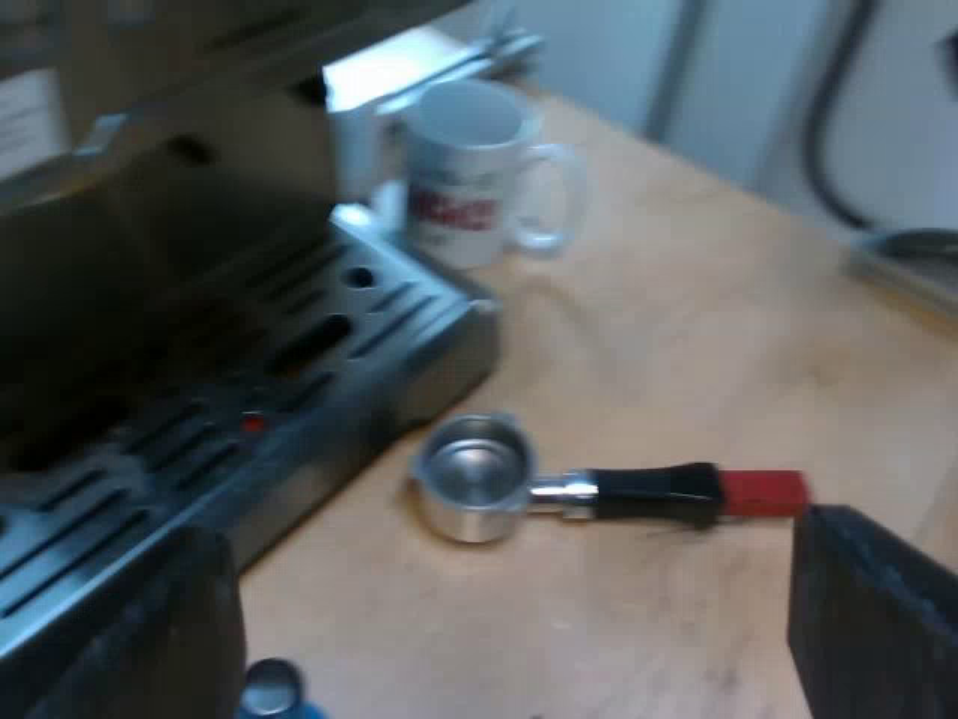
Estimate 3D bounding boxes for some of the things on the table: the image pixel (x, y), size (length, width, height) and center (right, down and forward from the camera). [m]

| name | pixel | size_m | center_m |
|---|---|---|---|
| metal portafilter | [476, 477] | [0.204, 0.058, 0.042] | [0.069, 0.072, 0.462] |

